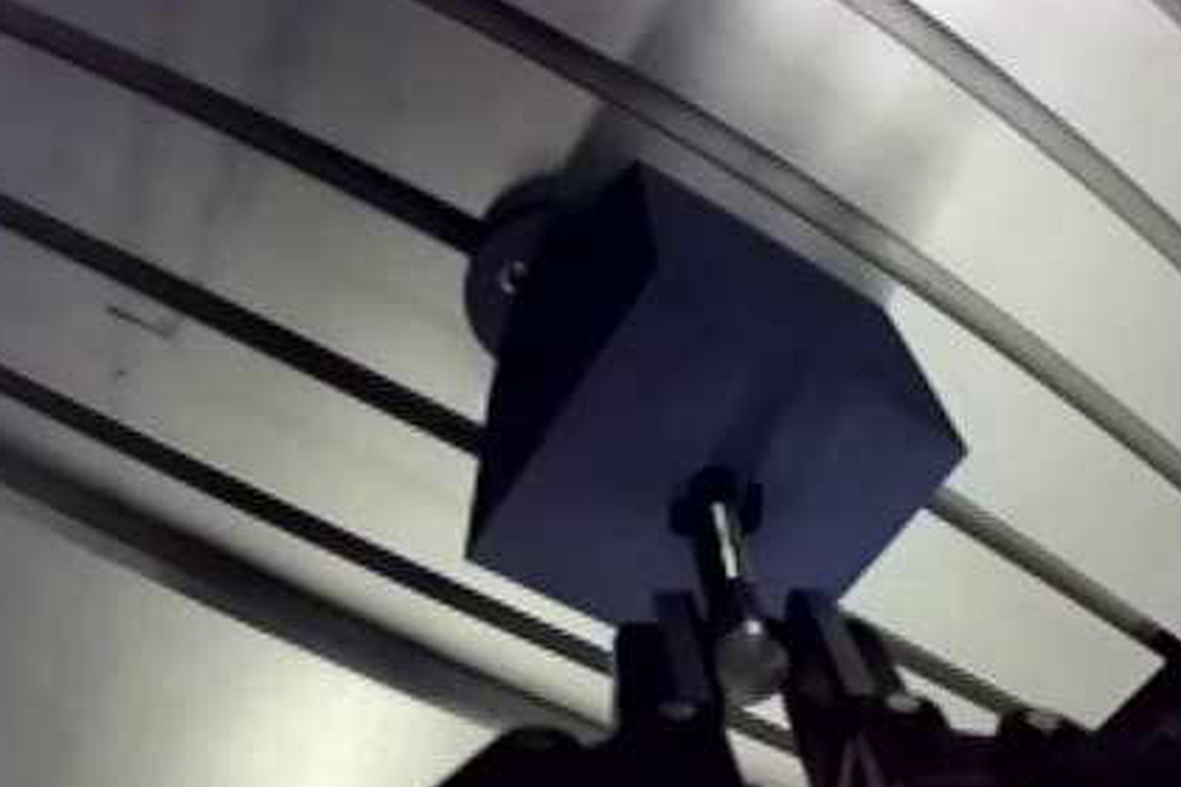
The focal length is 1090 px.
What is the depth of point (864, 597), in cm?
31.4
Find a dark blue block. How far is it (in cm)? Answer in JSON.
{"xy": [698, 358], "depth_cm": 19.4}
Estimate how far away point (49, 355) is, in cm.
27.2
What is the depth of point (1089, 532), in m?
0.298
